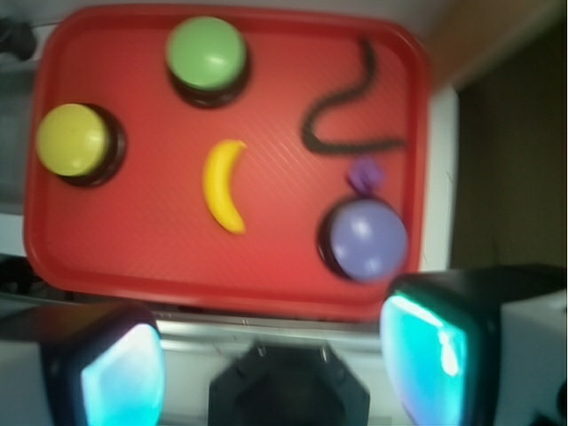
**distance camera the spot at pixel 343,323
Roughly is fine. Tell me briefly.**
The depth of the spot at pixel 343,323 is 28 centimetres.

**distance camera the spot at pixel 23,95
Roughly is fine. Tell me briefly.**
The depth of the spot at pixel 23,95 is 29 centimetres.

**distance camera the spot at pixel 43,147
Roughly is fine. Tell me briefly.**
The depth of the spot at pixel 43,147 is 25 centimetres.

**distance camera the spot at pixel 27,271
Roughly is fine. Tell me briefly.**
The depth of the spot at pixel 27,271 is 28 centimetres.

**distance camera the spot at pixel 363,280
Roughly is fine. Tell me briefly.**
The depth of the spot at pixel 363,280 is 26 centimetres.

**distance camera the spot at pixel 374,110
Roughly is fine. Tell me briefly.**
The depth of the spot at pixel 374,110 is 29 centimetres.

